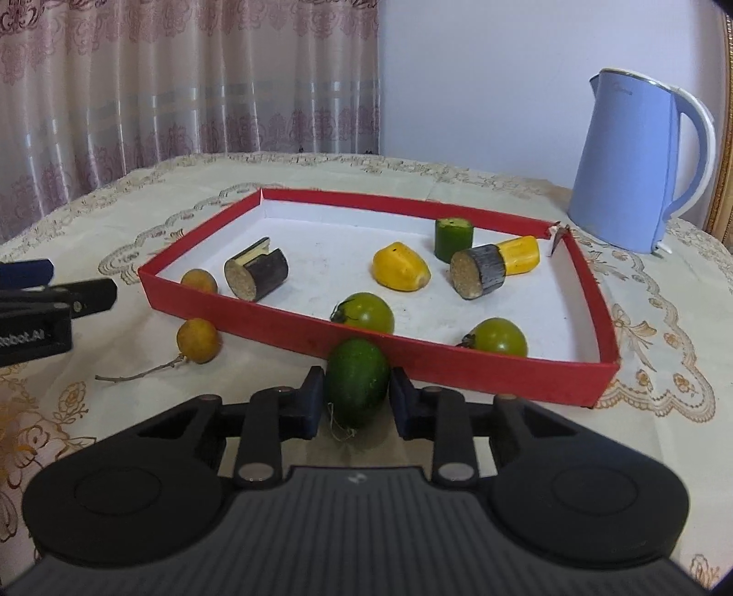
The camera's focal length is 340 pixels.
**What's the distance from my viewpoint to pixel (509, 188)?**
Approximately 0.495 m.

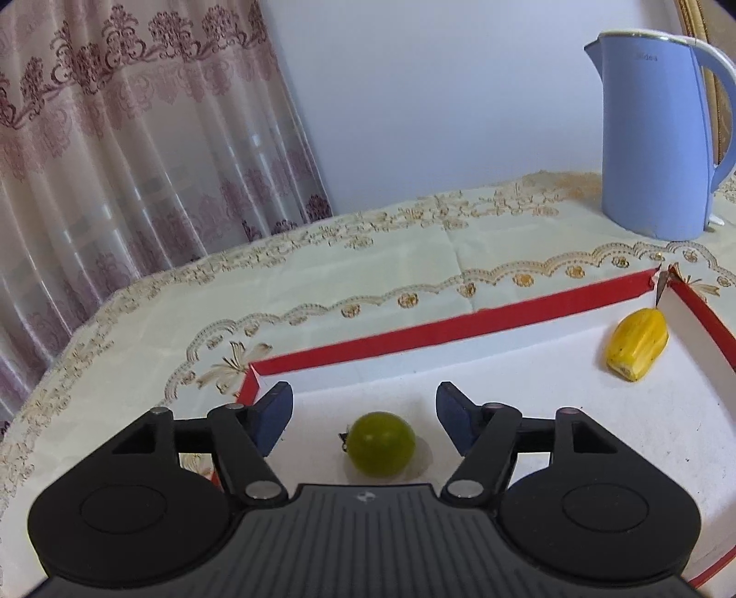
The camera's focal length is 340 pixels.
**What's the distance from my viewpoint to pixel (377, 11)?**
Approximately 0.773 m.

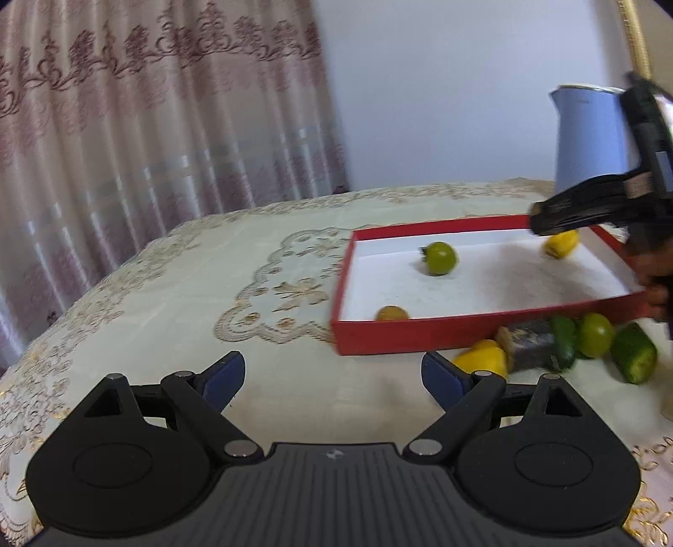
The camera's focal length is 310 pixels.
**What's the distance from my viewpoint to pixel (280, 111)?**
Approximately 1.131 m.

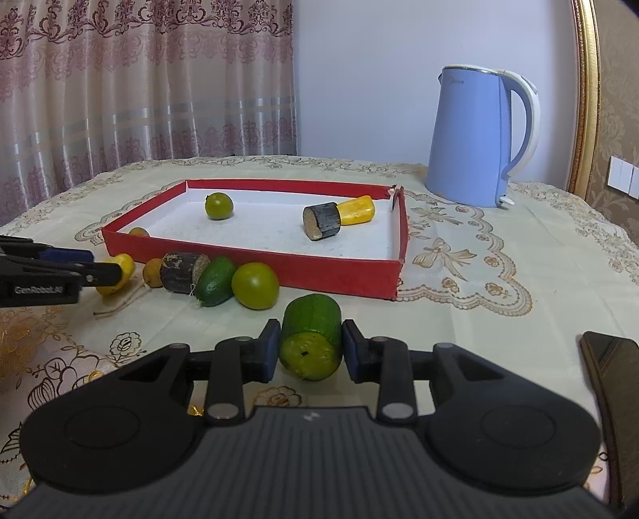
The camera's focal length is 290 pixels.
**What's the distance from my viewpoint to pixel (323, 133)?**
Approximately 1.356 m.

